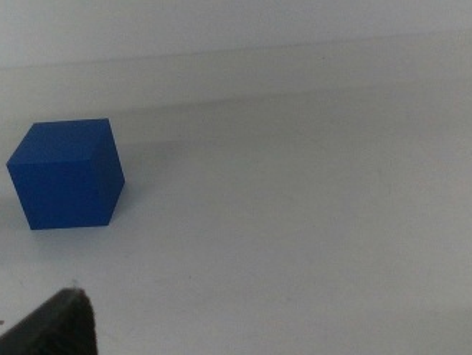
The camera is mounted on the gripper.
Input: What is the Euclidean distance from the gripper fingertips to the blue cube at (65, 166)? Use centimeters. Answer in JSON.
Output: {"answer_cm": 30.0}
